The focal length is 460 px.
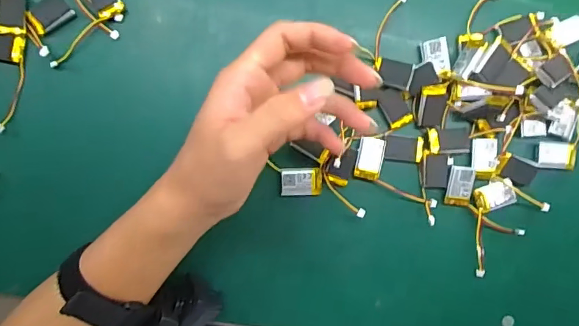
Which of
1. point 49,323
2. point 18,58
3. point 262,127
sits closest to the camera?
point 262,127

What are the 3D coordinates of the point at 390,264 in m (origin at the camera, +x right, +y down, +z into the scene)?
(0.086, 0.085, 0.379)

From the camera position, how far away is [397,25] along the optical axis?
37.2cm

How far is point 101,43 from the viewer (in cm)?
36.3

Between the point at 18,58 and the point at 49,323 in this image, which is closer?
the point at 49,323

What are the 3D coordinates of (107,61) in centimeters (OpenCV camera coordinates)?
(-14.2, -7.9, 36.5)

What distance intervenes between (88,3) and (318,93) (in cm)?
21.9

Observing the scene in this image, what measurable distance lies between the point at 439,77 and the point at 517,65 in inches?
2.27

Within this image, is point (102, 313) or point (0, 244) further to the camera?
point (0, 244)

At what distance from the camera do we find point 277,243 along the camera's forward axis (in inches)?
14.46

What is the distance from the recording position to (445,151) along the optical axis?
36.9cm

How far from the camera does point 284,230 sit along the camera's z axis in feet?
1.204

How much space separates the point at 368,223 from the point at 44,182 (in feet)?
0.847

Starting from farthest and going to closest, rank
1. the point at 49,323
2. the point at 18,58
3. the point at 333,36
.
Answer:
the point at 18,58 → the point at 49,323 → the point at 333,36

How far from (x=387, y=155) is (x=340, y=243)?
8.2 centimetres

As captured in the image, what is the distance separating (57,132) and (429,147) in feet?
0.959

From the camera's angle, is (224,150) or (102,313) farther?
(102,313)

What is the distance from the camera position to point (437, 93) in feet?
1.174

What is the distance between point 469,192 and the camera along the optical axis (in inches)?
14.20

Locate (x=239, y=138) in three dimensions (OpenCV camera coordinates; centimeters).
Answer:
(-2.6, -1.2, 23.9)

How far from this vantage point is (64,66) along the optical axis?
0.363 m

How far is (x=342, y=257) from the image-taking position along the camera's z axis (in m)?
0.377

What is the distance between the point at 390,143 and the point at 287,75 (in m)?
0.116
